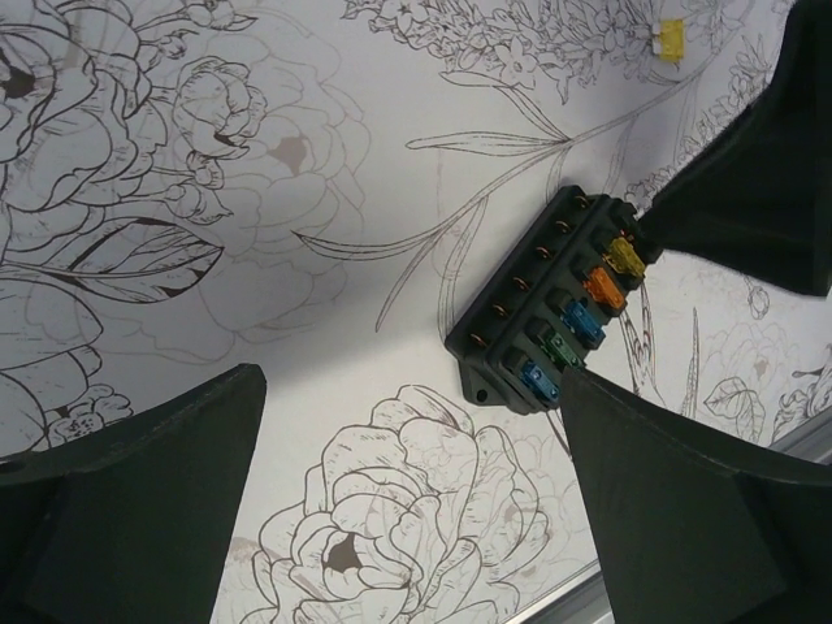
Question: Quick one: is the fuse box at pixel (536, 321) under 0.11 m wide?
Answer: yes

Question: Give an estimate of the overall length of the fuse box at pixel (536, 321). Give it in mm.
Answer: 104 mm

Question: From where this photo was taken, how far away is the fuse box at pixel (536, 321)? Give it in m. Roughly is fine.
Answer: 0.19 m

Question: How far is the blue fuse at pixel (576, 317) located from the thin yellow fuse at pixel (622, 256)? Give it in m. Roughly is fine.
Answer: 0.04 m

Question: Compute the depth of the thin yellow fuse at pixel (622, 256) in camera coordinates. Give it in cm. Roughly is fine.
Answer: 21 cm

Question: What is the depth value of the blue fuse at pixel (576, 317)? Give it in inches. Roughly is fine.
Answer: 8 in

